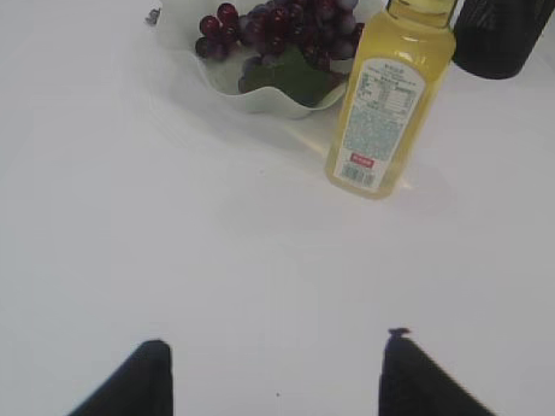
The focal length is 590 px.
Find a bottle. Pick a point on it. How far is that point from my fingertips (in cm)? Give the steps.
Where the fingertips would meet: at (276, 381), depth: about 12.0 cm
Bottle: at (405, 52), depth: about 37.2 cm
Forward = object depth - fingertip depth = 37.2 - 12.0 = 25.2 cm
Right of the fingertips: about 8.5 cm
Down from the fingertips: about -14.0 cm
Straight-line distance = sqrt(forward^2 + right^2 + down^2) = sqrt(25.2^2 + 8.5^2 + (-14.0)^2) = 30.1 cm
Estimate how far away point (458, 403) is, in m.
0.091
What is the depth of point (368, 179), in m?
0.454
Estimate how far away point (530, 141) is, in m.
0.535
